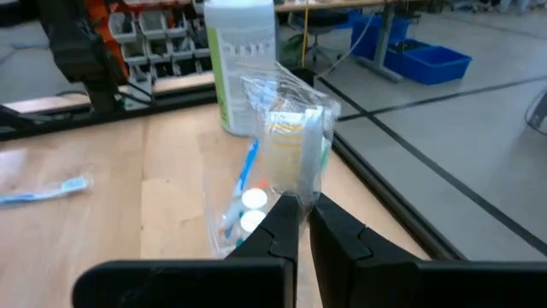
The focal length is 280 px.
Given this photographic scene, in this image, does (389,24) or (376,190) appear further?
(389,24)

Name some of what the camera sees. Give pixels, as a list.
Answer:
- wrapped toothbrush [286, 150]

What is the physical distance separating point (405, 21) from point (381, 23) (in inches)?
16.41

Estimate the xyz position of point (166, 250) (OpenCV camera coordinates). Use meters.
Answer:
(-0.124, 0.109, 0.316)

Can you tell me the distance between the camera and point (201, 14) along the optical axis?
1892mm

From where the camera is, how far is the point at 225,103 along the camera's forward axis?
469 millimetres

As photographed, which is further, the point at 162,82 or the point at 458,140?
the point at 458,140

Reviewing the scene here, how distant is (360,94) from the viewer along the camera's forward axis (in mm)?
2546

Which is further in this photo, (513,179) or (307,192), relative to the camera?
(513,179)

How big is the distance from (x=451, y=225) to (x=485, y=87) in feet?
6.428

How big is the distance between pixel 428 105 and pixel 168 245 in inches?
100.12

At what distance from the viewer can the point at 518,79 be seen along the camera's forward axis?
2731mm

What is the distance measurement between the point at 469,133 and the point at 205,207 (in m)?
2.228

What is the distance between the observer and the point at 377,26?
9.551 feet

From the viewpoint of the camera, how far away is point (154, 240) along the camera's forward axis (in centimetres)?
32.7

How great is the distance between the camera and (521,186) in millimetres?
1567

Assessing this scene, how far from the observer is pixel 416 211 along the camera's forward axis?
332 mm

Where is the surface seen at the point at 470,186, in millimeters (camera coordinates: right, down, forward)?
(1123, 182, 1567)
